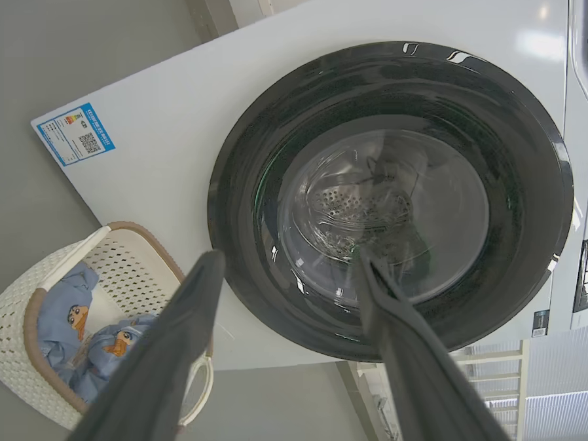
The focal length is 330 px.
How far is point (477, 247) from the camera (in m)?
0.446
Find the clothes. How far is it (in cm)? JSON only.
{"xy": [59, 320], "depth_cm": 37.6}
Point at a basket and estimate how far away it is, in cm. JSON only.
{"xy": [2, 340], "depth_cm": 31.9}
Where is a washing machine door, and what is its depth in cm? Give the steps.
Pixel: (271, 170)
Opposite edges: (209, 227), (571, 172)
Span in the image = √((571 - 209)² + (227 - 172)²) = 366 px
Actual span ≈ 43.6 cm
Depth = focal length × actual span / span in the image = 330 × 43.6 / 366 = 39.3 cm
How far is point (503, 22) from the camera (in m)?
0.312
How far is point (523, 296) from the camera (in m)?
0.425
